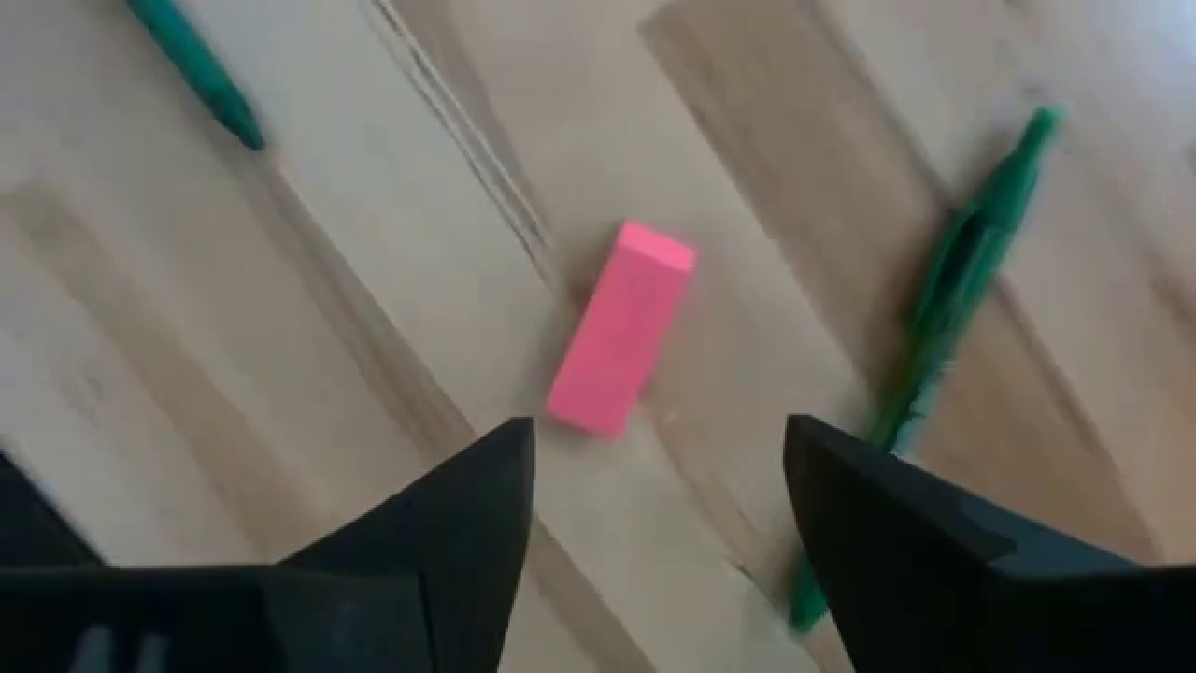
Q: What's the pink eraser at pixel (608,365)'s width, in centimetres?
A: Probably around 2.0 centimetres.
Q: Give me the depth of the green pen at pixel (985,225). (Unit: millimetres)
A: Its depth is about 149 millimetres.
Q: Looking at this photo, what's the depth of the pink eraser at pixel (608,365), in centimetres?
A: 15.1 centimetres.
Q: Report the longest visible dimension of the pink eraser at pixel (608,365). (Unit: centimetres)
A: It comes to about 5.1 centimetres.
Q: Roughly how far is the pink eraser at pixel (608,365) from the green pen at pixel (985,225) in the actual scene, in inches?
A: The distance is about 3.9 inches.
